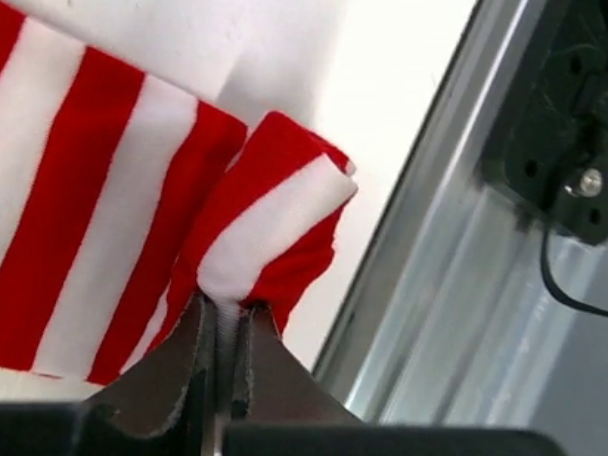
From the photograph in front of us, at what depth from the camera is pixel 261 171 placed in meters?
0.142

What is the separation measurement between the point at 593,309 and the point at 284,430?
241 mm

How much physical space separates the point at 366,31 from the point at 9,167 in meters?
0.110

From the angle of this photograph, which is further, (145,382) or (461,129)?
(461,129)

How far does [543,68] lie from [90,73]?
0.149 metres

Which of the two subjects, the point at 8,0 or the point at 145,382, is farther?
the point at 8,0

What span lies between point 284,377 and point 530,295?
162mm

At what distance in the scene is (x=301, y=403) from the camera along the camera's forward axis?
80mm

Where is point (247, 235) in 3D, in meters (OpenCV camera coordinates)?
(-0.013, 0.002, 0.135)

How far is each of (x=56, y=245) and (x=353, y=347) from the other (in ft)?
0.331

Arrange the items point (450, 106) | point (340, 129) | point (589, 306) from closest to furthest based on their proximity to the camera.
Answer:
1. point (340, 129)
2. point (450, 106)
3. point (589, 306)

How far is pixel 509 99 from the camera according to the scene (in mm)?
206

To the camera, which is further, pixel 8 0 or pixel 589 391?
pixel 589 391

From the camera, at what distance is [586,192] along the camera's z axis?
217mm

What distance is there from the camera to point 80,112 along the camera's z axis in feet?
0.456

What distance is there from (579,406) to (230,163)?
189mm

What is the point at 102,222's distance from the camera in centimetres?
14.6

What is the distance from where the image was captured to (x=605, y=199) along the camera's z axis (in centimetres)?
22.7

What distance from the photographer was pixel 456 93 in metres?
0.200

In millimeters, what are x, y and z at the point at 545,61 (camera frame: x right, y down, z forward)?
(82, -57, 203)

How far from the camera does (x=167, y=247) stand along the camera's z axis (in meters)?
0.154

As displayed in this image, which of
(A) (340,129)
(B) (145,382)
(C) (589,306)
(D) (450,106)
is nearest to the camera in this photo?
(B) (145,382)

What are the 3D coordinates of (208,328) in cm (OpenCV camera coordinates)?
(-1.9, 2.0, 11.3)
